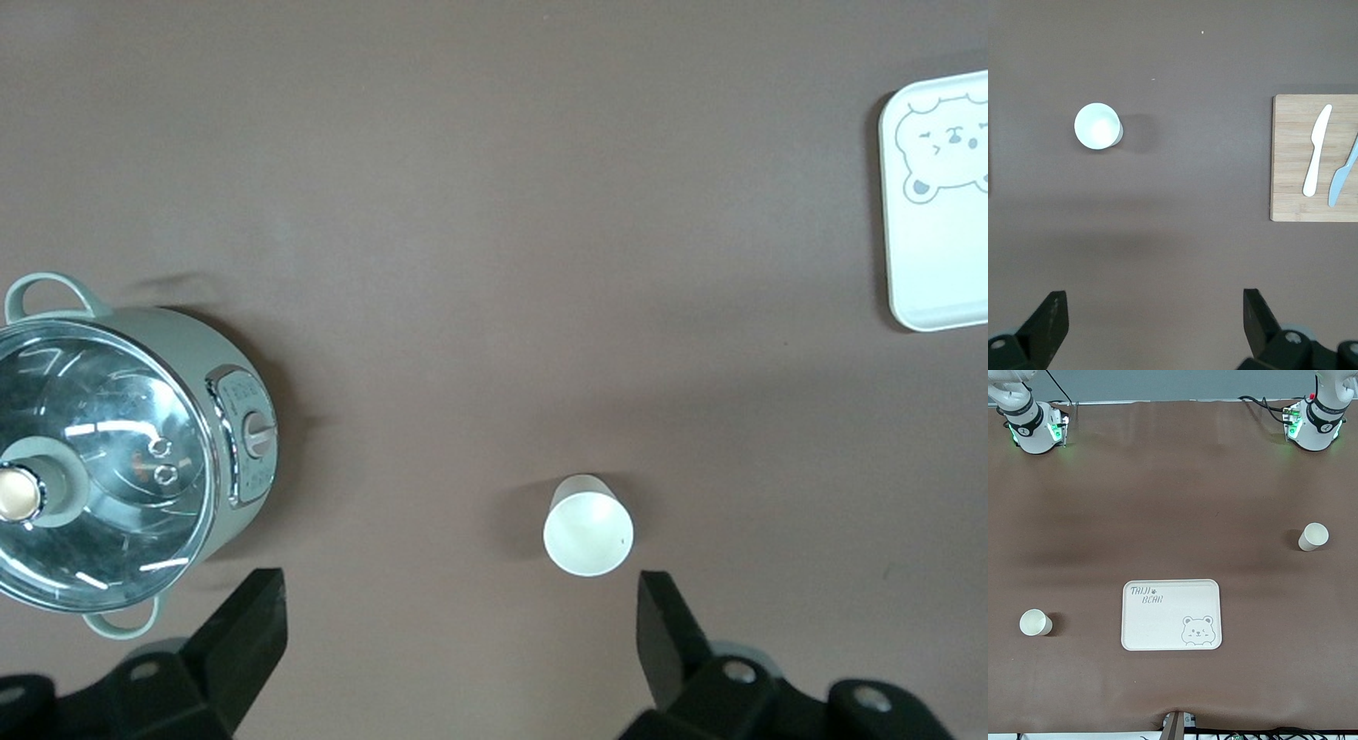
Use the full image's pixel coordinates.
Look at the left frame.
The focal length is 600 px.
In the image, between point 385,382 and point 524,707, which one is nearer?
point 385,382

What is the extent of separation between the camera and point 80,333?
0.452 meters

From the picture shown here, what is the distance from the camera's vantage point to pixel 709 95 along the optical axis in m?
0.538

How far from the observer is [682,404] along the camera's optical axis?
0.580m

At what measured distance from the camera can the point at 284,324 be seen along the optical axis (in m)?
0.582

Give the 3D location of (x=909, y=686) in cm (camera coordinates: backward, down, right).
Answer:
(-61.4, 32.1, 42.4)

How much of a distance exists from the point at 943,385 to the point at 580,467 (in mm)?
357

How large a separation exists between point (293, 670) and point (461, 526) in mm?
246

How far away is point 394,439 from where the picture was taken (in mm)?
595

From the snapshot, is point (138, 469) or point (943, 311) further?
point (943, 311)

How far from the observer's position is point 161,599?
501 mm

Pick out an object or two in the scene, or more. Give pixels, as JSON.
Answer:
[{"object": "glass lid", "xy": [108, 464]}]

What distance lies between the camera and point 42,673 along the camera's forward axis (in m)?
0.645

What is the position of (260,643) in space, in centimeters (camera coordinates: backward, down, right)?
(-13.5, 6.1, -5.4)

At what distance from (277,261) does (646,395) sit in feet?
1.242

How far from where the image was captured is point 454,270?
0.569 metres

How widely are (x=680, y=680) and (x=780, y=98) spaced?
1.864ft

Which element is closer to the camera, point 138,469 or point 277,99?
point 138,469
